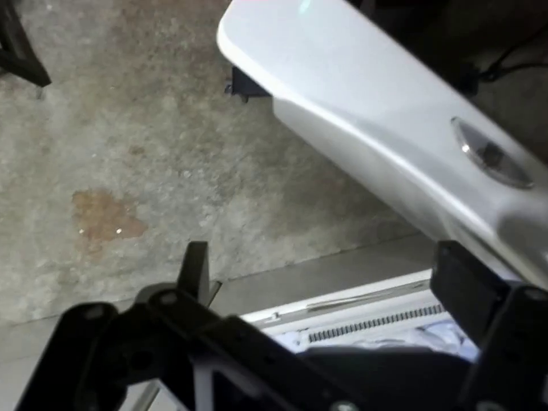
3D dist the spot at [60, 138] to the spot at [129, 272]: 46cm
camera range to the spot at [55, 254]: 126cm
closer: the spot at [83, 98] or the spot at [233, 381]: the spot at [233, 381]
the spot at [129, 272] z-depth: 126cm
